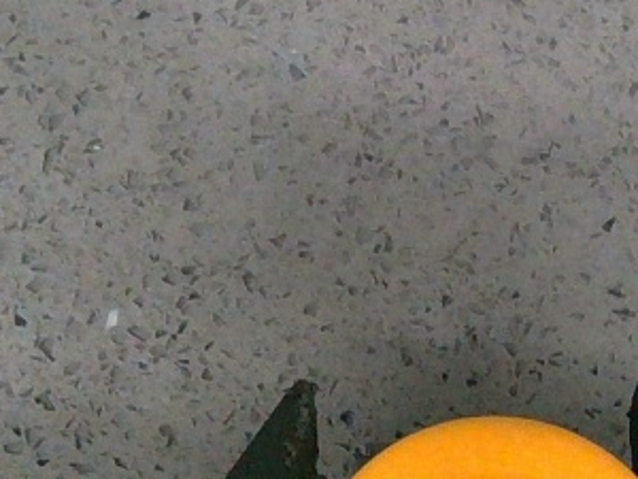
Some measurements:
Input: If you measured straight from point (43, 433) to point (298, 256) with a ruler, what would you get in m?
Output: roughly 0.053 m
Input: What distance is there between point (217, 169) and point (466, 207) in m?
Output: roughly 0.049 m
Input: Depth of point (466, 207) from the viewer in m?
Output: roughly 0.167 m
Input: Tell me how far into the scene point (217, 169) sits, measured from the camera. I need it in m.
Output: roughly 0.164 m
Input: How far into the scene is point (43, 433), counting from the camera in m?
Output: roughly 0.147 m
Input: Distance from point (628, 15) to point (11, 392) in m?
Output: roughly 0.147 m
